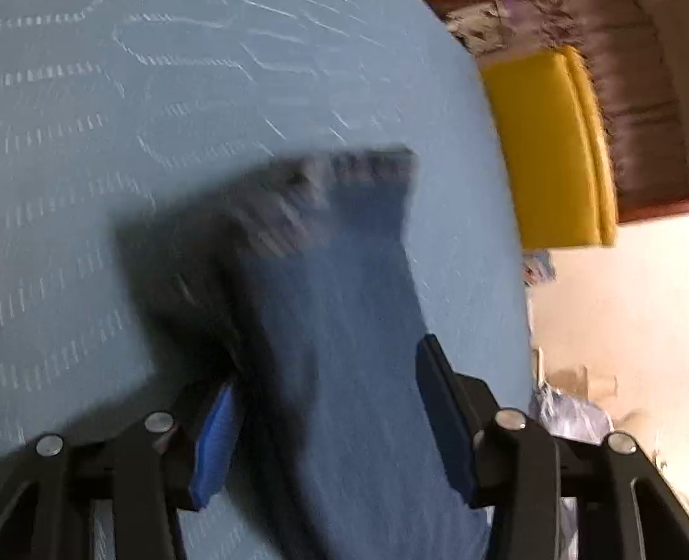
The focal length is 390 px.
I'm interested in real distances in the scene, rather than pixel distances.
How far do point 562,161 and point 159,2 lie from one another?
155.2 centimetres

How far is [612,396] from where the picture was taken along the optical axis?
7.142ft

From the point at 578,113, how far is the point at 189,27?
1.542m

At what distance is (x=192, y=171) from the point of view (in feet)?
0.533

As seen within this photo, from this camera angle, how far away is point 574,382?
2.239 m

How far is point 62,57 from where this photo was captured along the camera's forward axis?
10.2cm

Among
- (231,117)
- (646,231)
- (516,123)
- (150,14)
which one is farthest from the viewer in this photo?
(646,231)

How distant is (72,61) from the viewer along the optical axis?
4.17 inches

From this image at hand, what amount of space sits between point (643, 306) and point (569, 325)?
54.4 centimetres

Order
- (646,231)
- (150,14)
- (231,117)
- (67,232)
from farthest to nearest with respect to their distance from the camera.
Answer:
(646,231) > (231,117) > (150,14) > (67,232)

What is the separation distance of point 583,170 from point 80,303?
161.8 cm

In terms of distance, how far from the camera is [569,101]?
47.82 inches

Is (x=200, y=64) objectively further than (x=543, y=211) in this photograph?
No

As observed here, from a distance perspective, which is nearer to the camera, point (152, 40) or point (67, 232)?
point (67, 232)

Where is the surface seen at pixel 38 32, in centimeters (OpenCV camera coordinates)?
(-11.5, -9.0, 9.0)

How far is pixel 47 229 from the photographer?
0.103 meters

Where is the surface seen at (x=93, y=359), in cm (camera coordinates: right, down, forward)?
(-8.8, 3.0, 11.5)

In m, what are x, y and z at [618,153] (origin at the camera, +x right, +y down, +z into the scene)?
(1.951, -0.849, 2.177)

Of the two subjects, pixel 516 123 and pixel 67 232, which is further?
pixel 516 123

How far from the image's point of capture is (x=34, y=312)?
9.7 cm

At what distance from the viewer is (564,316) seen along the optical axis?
221.9 centimetres

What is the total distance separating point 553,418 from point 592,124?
4.139ft

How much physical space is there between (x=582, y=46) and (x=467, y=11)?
921mm
